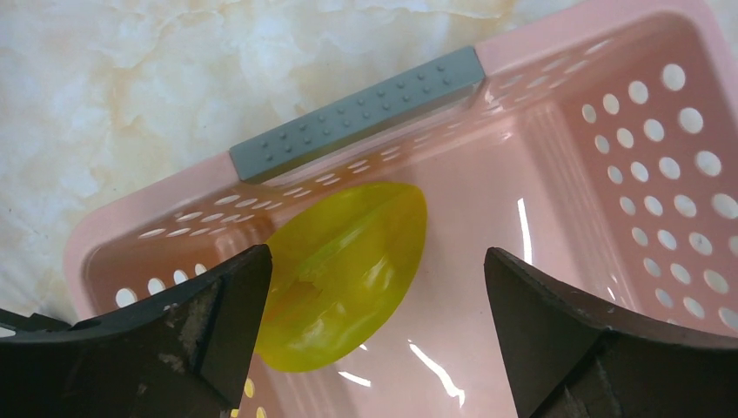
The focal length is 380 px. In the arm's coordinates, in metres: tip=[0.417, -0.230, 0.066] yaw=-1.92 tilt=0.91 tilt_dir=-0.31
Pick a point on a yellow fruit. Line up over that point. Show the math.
Yellow fruit: at (348, 271)
Going straight down, the gripper lands at: (375, 257)
Error right in the picture ≈ -0.009 m
Error up in the picture ≈ -0.004 m
Picture right, in the arm's axes = (cos(yaw), sin(yaw)) = (cos(-1.92), sin(-1.92)) = (-0.342, -0.940)
Picture up, in the arm's axes = (-sin(yaw), cos(yaw)) = (0.940, -0.342)
Move = error right · picture right + error up · picture up = -0.009 · (-0.342, -0.940) + (-0.004) · (0.940, -0.342) = (-0.001, 0.010) m
Goal = tip + move = (0.417, -0.230) + (-0.001, 0.010) = (0.416, -0.220) m
Distance to move = √((-0.001)² + 0.010²) = 0.010 m
Already lined up (within 0.02 m)? 0.010 < 0.02, so yes
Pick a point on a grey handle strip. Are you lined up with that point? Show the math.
Grey handle strip: at (357, 114)
Going straight down, the gripper lands at: (375, 257)
Error right in the picture ≈ -0.004 m
Error up in the picture ≈ 0.045 m
Picture right, in the arm's axes = (cos(yaw), sin(yaw)) = (cos(-1.92), sin(-1.92)) = (-0.342, -0.940)
Picture up, in the arm's axes = (-sin(yaw), cos(yaw)) = (0.940, -0.342)
Move = error right · picture right + error up · picture up = -0.004 · (-0.342, -0.940) + 0.045 · (0.940, -0.342) = (0.044, -0.012) m
Goal = tip + move = (0.417, -0.230) + (0.044, -0.012) = (0.461, -0.242) m
Distance to move = √(0.044² + (-0.012)²) = 0.046 m
Lined up (within 0.02 m)? 0.046 ≥ 0.02, so no
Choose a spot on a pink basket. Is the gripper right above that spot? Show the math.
Pink basket: at (566, 219)
Going straight down, the gripper lands at: (375, 257)
Error right in the picture ≈ 0.094 m
Error up in the picture ≈ 0.016 m
Picture right, in the arm's axes = (cos(yaw), sin(yaw)) = (cos(-1.92), sin(-1.92)) = (-0.342, -0.940)
Picture up, in the arm's axes = (-sin(yaw), cos(yaw)) = (0.940, -0.342)
Move = error right · picture right + error up · picture up = 0.094 · (-0.342, -0.940) + 0.016 · (0.940, -0.342) = (-0.017, -0.094) m
Goal = tip + move = (0.417, -0.230) + (-0.017, -0.094) = (0.400, -0.324) m
Distance to move = √((-0.017)² + (-0.094)²) = 0.096 m
Lined up (within 0.02 m)? 0.096 ≥ 0.02, so no
